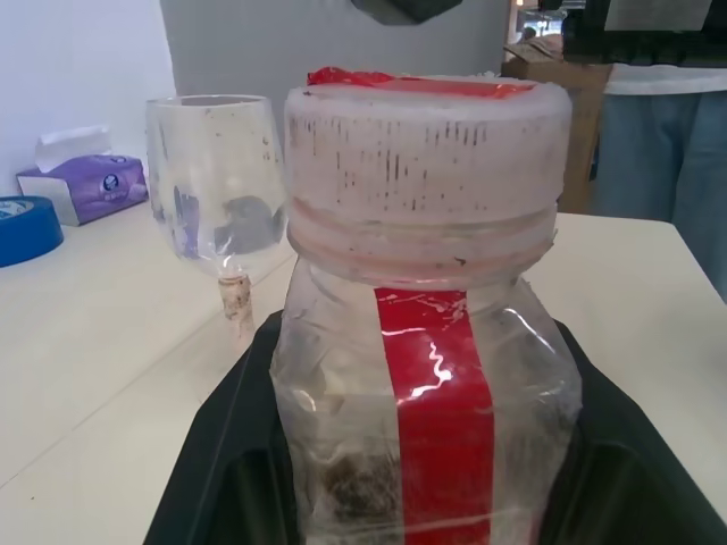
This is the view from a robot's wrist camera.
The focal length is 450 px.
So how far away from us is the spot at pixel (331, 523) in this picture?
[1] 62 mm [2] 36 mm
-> [1] 62 mm
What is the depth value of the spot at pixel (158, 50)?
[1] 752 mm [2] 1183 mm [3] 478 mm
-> [1] 752 mm
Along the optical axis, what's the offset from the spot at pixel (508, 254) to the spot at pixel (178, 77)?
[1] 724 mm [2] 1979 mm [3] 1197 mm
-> [1] 724 mm
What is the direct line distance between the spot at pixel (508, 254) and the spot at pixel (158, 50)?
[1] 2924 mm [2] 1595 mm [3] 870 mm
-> [3] 870 mm
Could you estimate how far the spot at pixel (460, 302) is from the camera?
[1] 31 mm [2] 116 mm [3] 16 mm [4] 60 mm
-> [4] 60 mm
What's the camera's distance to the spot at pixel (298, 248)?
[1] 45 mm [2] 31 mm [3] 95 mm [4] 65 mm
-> [4] 65 mm
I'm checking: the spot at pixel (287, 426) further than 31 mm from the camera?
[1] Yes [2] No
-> [1] Yes
